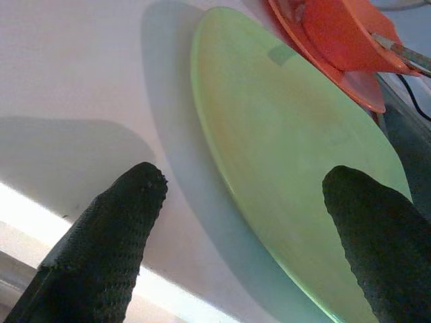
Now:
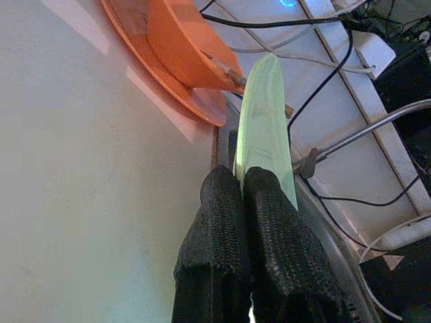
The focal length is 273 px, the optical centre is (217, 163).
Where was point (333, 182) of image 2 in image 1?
out of view
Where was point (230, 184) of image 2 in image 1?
on the gripper
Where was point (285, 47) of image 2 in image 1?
out of view
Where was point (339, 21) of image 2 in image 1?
out of view
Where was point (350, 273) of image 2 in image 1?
out of view
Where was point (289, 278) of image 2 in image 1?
on the gripper
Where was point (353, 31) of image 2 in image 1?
out of view
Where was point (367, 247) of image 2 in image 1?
out of view
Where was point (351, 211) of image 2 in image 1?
out of view
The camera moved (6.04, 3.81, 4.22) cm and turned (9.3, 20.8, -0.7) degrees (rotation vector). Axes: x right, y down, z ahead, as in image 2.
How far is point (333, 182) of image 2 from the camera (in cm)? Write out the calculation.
Match in image 1: out of view, so can't triangulate
Depth by eye ≈ 72.1 cm
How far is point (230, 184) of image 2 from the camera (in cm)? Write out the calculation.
Match in image 1: it moves with the camera, so can't triangulate
Depth by eye ≈ 8.0 cm
